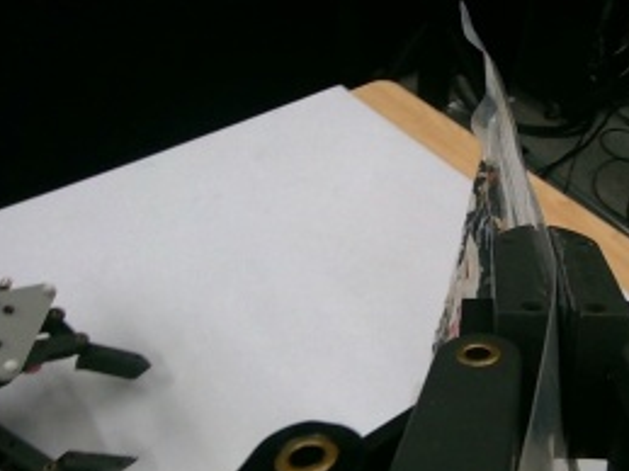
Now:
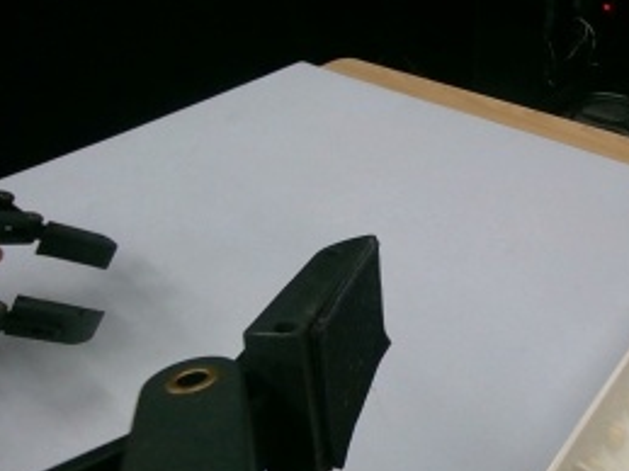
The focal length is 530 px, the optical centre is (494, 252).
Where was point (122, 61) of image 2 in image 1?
[153, 5]
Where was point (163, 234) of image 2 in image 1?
[170, 315]
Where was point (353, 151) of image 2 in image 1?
[373, 234]
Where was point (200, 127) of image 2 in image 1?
[222, 166]
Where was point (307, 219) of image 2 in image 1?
[315, 324]
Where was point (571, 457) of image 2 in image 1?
out of view
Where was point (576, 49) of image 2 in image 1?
[627, 45]
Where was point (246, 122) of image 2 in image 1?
[269, 168]
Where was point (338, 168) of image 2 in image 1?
[355, 256]
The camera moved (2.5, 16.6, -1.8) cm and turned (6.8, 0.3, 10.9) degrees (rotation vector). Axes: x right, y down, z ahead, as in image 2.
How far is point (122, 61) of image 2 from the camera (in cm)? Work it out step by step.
Same point in image 1: (153, 5)
Lens distortion: small
Without the rotation = (153, 5) rotated by (-6.8, -0.3, -10.9) degrees = (129, 142)
Parallax in y = 142 − 61 = 81 px
Pixels from centre = 142 − 252 = -110 px
Depth = (focal length × move down − pixels from centre × move ahead) / parallax = (530 × 16.6 − (-110) × (-1.8)) / 81 = (8798 − 198) / 81 = 8600 / 81 = 106.2 cm
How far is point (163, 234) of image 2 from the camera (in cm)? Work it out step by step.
Same point in image 1: (170, 315)
Lens distortion: small
Without the rotation = (170, 315) rotated by (-6.8, -0.3, -10.9) degrees = (181, 443)
Parallax in y = 443 − 234 = 209 px
Pixels from centre = 443 − 252 = 191 px
Depth = (focal length × move down − pixels from centre × move ahead) / parallax = (530 × 16.6 − 191 × (-1.8)) / 209 = (8798 − (-343.8)) / 209 = 9141.8 / 209 = 43.7 cm
